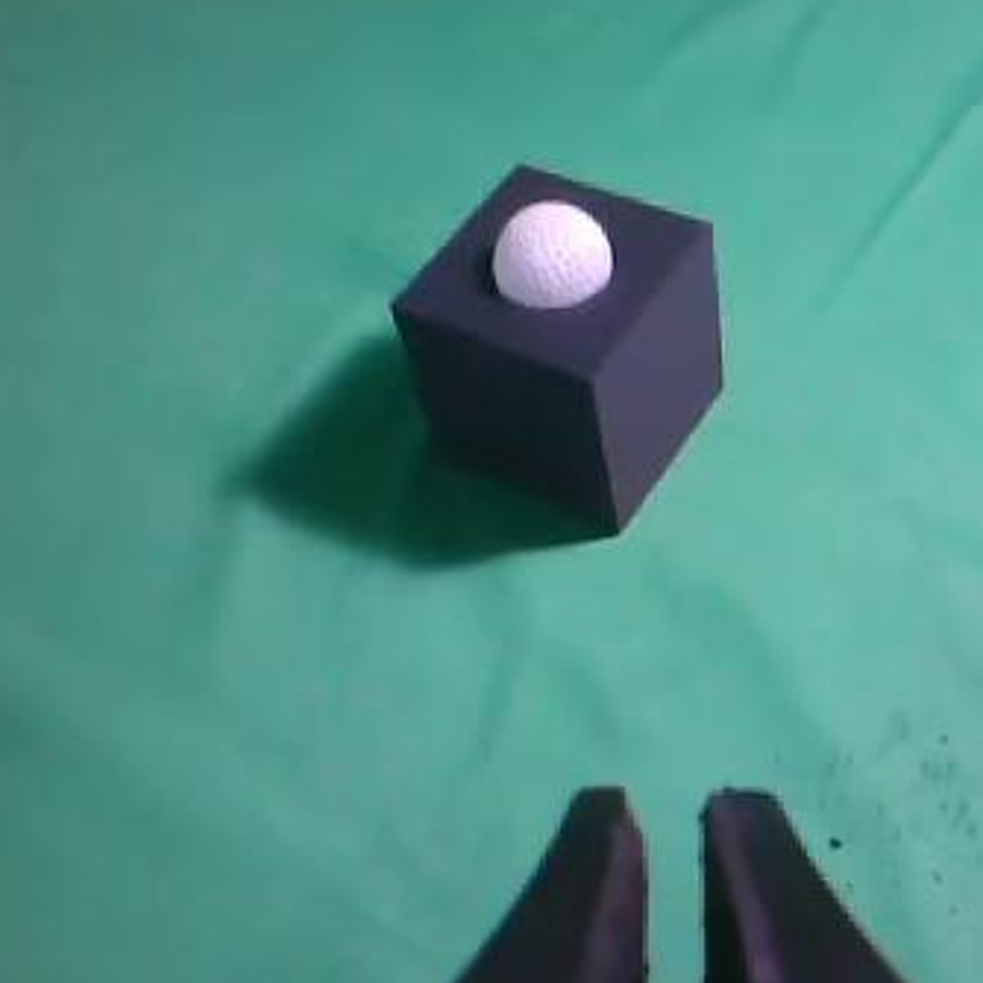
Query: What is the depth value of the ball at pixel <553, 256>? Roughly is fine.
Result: Approx. 47 centimetres.
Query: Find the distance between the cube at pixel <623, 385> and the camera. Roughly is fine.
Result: Approx. 47 centimetres.
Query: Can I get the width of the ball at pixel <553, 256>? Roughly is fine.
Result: Approx. 4 centimetres.
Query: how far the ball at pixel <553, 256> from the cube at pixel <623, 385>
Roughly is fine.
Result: Approx. 5 centimetres.
